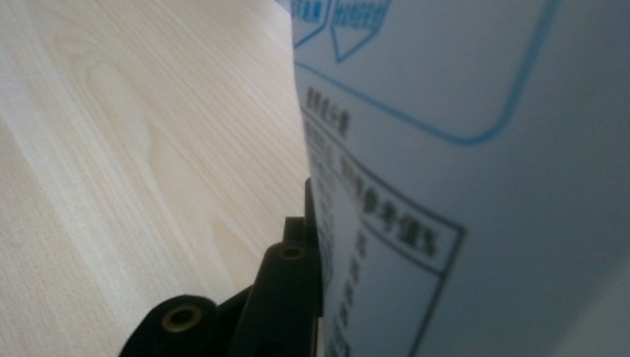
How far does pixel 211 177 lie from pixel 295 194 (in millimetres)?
59

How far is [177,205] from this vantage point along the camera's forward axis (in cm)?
18.6

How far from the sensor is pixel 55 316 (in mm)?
126

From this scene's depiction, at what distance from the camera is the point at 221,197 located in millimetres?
205

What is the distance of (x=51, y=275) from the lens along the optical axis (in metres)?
0.13

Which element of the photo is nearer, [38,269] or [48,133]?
[38,269]

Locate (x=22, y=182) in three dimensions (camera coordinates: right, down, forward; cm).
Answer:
(-13.8, 0.2, 15.4)

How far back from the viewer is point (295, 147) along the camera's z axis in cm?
27.8

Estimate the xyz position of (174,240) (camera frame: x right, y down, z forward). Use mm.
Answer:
(-72, 32, 170)

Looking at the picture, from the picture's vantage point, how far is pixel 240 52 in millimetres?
352

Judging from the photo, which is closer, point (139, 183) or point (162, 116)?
point (139, 183)

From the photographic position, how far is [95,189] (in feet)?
0.55

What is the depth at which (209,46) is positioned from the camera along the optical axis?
0.33m

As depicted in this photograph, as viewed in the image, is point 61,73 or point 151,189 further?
point 61,73

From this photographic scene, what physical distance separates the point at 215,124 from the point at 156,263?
124 mm

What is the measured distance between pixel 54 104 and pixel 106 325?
0.14m

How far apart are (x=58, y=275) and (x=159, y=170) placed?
0.08m
